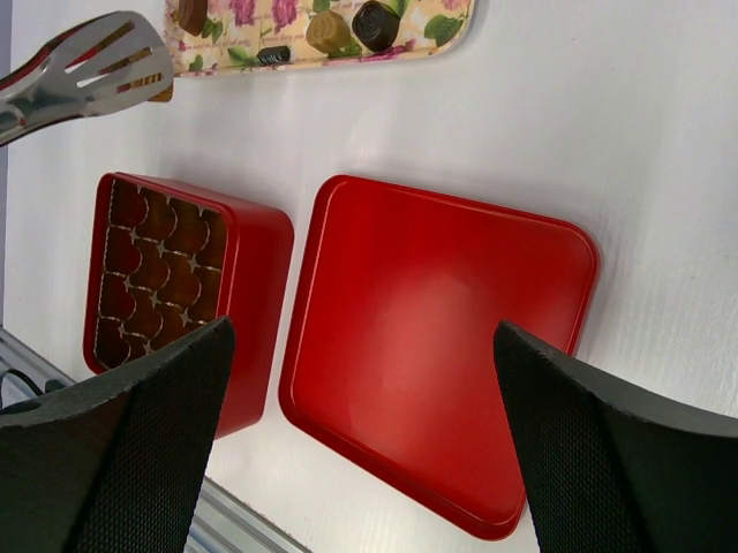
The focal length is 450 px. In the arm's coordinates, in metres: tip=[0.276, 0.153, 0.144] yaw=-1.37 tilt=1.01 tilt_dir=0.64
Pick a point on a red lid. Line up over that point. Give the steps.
Red lid: pixel (413, 273)
Going straight down, the gripper lands at: (495, 308)
Gap right in the image ≈ -0.053 m
Gap up in the image ≈ 0.020 m
Image right, in the arm's axes = (cos(yaw), sin(yaw)) = (cos(-1.37), sin(-1.37)) = (0.199, -0.980)
Image up, in the arm's axes = (-sin(yaw), cos(yaw)) = (0.980, 0.199)
Move = gap right × image right + gap up × image up = -0.053 × (0.199, -0.980) + 0.020 × (0.980, 0.199) = (0.009, 0.056) m
New position = tip + move = (0.276, 0.153) + (0.009, 0.056) = (0.285, 0.209) m
Length of the move = √(0.009² + 0.056²) = 0.057 m
Lined up before the move (within 0.02 m)? 0.057 ≥ 0.02, so no
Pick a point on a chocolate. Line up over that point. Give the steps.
Chocolate: pixel (375, 23)
Going straight down, the gripper lands at: (495, 308)
Gap right in the image ≈ -0.068 m
Gap up in the image ≈ 0.174 m
Image right, in the arm's axes = (cos(yaw), sin(yaw)) = (cos(-1.37), sin(-1.37)) = (0.199, -0.980)
Image up, in the arm's axes = (-sin(yaw), cos(yaw)) = (0.980, 0.199)
Move = gap right × image right + gap up × image up = -0.068 × (0.199, -0.980) + 0.174 × (0.980, 0.199) = (0.157, 0.101) m
New position = tip + move = (0.276, 0.153) + (0.157, 0.101) = (0.433, 0.254) m
Length of the move = √(0.157² + 0.101²) = 0.187 m
Lined up before the move (within 0.02 m)? 0.187 ≥ 0.02, so no
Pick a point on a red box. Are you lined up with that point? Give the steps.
Red box: pixel (165, 277)
Going straight down, the gripper lands at: (495, 308)
Gap right in the image ≈ -0.256 m
Gap up in the image ≈ 0.017 m
Image right, in the arm's axes = (cos(yaw), sin(yaw)) = (cos(-1.37), sin(-1.37)) = (0.199, -0.980)
Image up, in the arm's axes = (-sin(yaw), cos(yaw)) = (0.980, 0.199)
Move = gap right × image right + gap up × image up = -0.256 × (0.199, -0.980) + 0.017 × (0.980, 0.199) = (-0.034, 0.254) m
New position = tip + move = (0.276, 0.153) + (-0.034, 0.254) = (0.242, 0.407) m
Length of the move = √((-0.034)² + 0.254²) = 0.256 m
Lined up (within 0.02 m)? 0.256 ≥ 0.02, so no
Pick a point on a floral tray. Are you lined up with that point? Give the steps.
Floral tray: pixel (242, 28)
Going straight down, the gripper lands at: (495, 308)
Gap right in the image ≈ -0.202 m
Gap up in the image ≈ 0.217 m
Image right, in the arm's axes = (cos(yaw), sin(yaw)) = (cos(-1.37), sin(-1.37)) = (0.199, -0.980)
Image up, in the arm's axes = (-sin(yaw), cos(yaw)) = (0.980, 0.199)
Move = gap right × image right + gap up × image up = -0.202 × (0.199, -0.980) + 0.217 × (0.980, 0.199) = (0.172, 0.241) m
New position = tip + move = (0.276, 0.153) + (0.172, 0.241) = (0.448, 0.394) m
Length of the move = √(0.172² + 0.241²) = 0.296 m
Lined up (within 0.02 m)? 0.296 ≥ 0.02, so no
